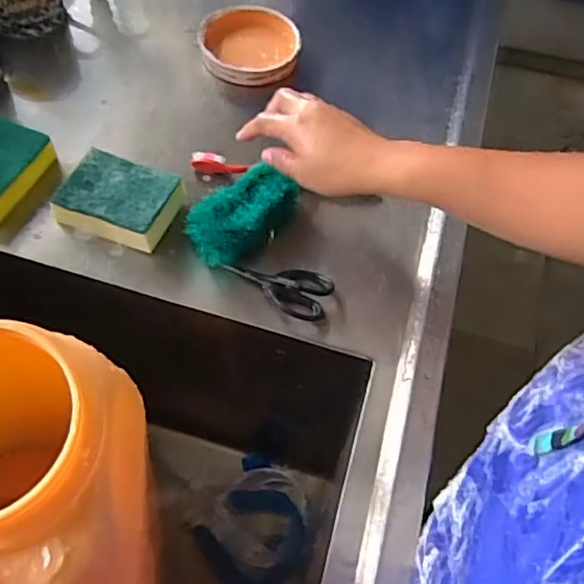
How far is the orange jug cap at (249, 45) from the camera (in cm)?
70.9
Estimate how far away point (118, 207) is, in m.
0.55
